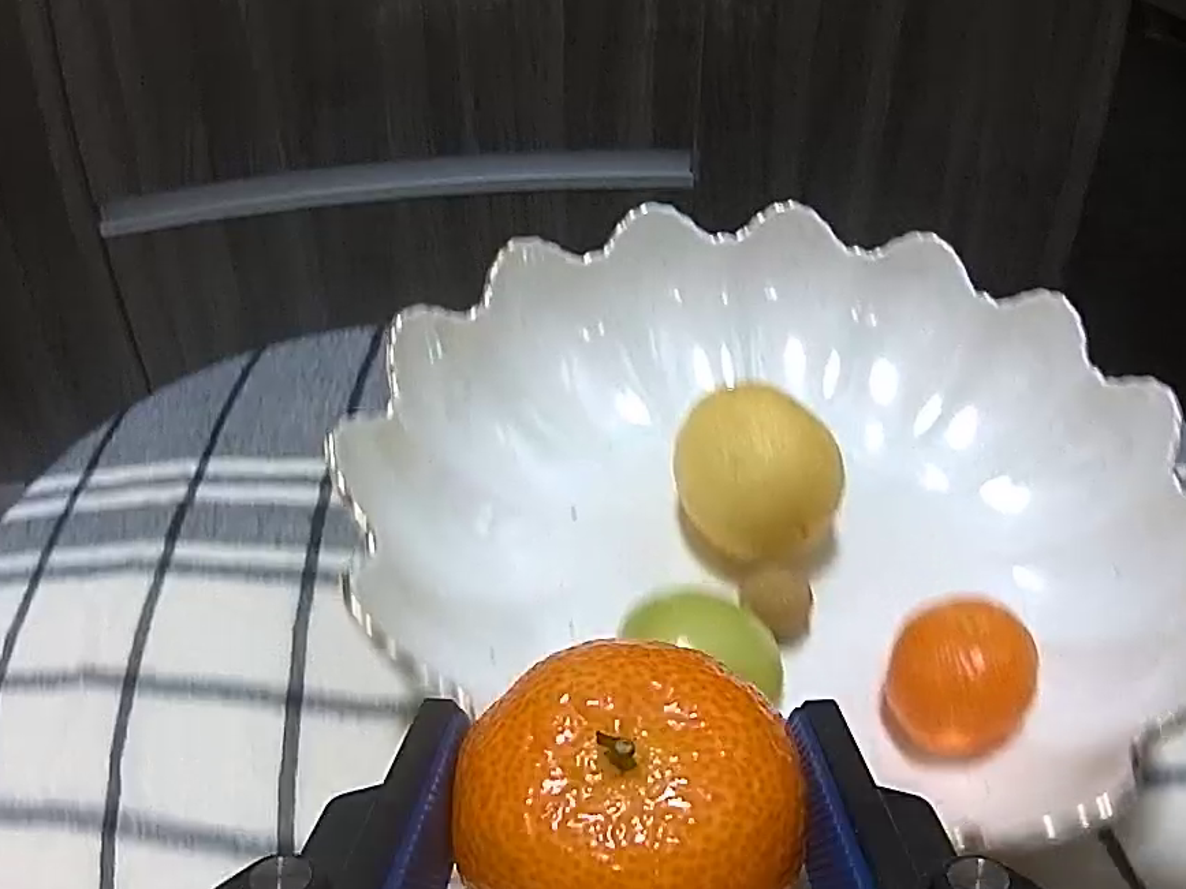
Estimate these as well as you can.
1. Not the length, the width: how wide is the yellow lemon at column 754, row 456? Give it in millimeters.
Around 54 millimeters
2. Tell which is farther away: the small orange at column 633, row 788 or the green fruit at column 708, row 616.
The green fruit
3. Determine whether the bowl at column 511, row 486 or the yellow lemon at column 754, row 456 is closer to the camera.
The yellow lemon
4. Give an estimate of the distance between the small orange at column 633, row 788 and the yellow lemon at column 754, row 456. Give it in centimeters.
Around 17.6 centimeters
